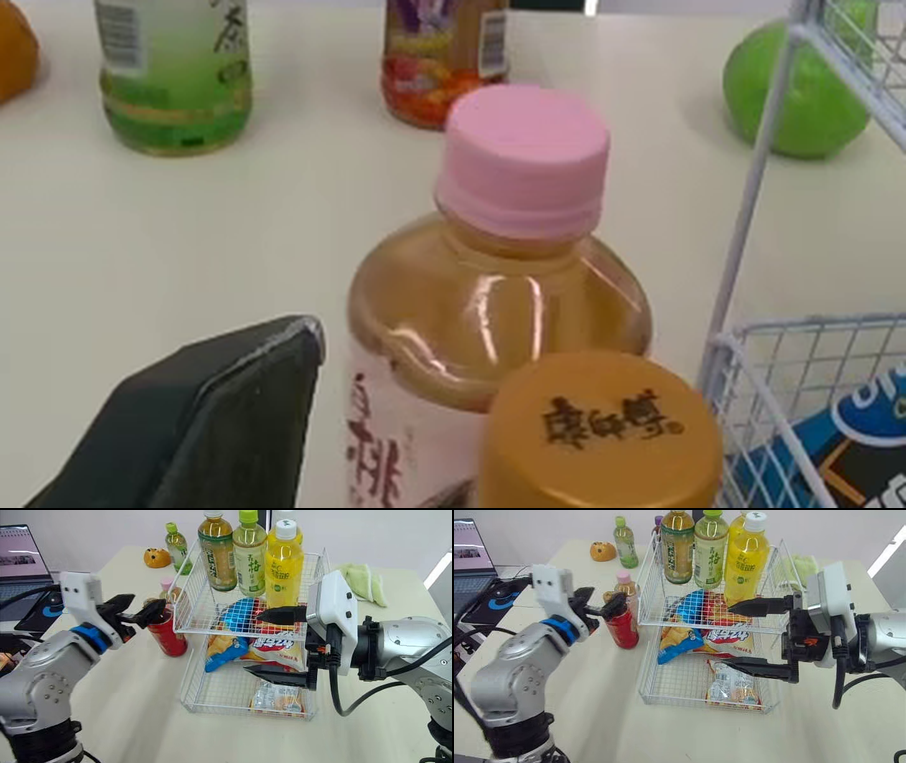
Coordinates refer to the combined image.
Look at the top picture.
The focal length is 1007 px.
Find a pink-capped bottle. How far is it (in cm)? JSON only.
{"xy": [508, 290], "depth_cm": 18.2}
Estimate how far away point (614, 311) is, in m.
0.191
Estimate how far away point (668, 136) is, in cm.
51.3
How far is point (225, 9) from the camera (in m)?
0.415
